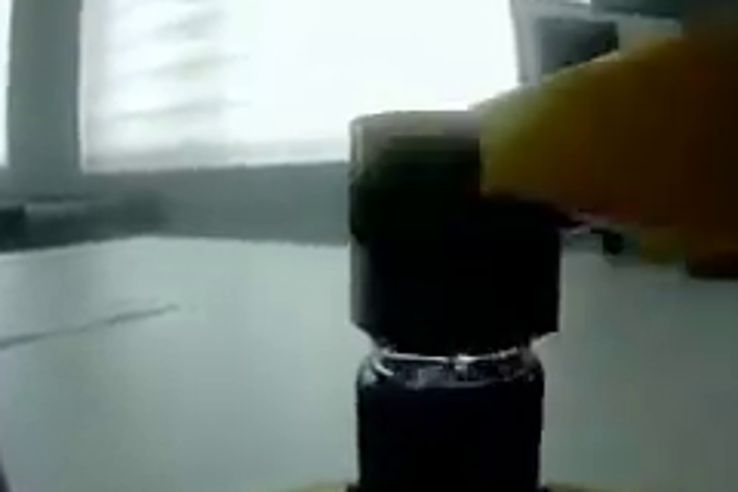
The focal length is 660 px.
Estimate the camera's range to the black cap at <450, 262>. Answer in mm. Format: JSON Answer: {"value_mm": 98}
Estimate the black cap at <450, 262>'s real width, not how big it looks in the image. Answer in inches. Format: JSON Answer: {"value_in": 1.3}
